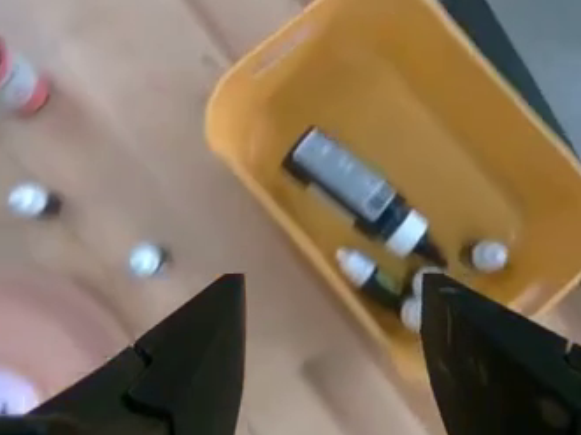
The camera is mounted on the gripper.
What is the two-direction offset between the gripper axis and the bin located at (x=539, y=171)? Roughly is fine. Right 14 cm, down 5 cm.
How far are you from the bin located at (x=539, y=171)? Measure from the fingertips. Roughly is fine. 26 cm.
